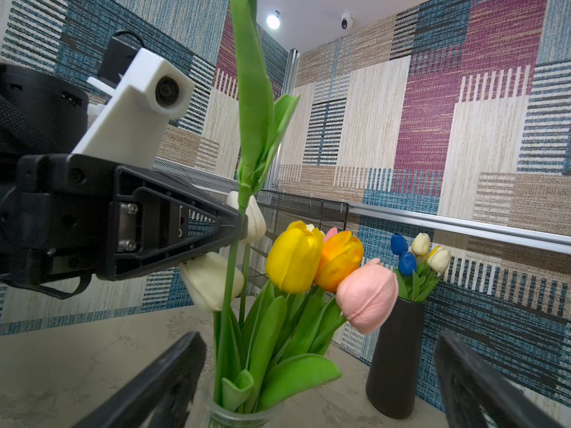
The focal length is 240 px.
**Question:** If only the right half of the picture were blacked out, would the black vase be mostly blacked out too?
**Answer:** Yes

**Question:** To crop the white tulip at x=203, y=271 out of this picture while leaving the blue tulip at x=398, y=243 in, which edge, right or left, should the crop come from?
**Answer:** Left

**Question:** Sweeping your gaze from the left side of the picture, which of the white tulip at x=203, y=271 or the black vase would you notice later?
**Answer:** The black vase

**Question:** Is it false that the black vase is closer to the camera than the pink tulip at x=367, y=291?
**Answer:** Yes

